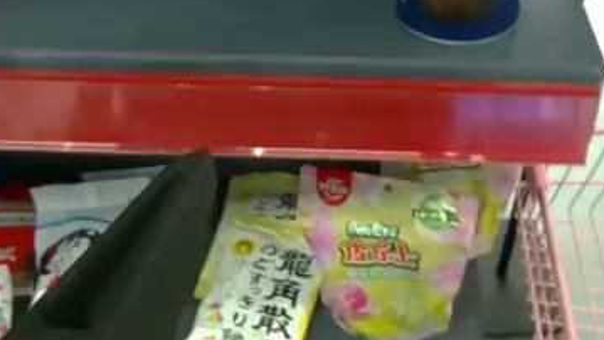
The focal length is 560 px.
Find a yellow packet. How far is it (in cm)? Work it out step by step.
Position in the image: (389, 228)
Edges: (310, 245), (462, 276)
Size in the image = sqrt((462 - 310)^2 + (276 - 245)^2) = 155 px
True size: about 14.9 cm
Distance from the camera = focal length * true size / size in the image = 560 * 14.9 / 155 = 53.8 cm
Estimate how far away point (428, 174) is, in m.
0.574
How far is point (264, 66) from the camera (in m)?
0.258
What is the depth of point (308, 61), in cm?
25.8
